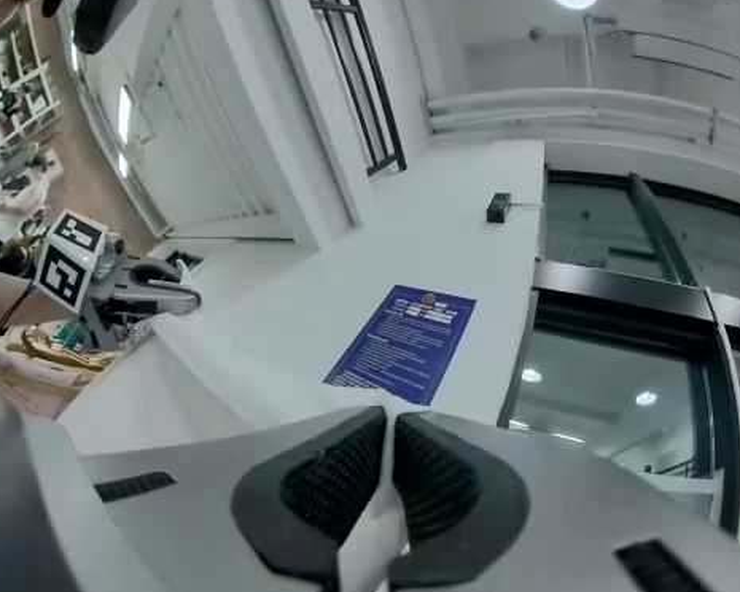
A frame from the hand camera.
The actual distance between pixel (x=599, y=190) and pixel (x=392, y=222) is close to 7.7 ft.
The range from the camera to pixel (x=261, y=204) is 6.3 ft.
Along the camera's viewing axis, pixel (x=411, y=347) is 2.1 ft out.
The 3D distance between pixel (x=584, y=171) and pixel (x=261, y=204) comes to 10.6 ft.
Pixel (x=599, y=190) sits 5.6 ft from the camera.
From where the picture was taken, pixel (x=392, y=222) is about 4.3 ft away.
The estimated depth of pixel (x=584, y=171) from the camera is 5.9 ft.
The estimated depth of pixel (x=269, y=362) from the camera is 2.6 ft.
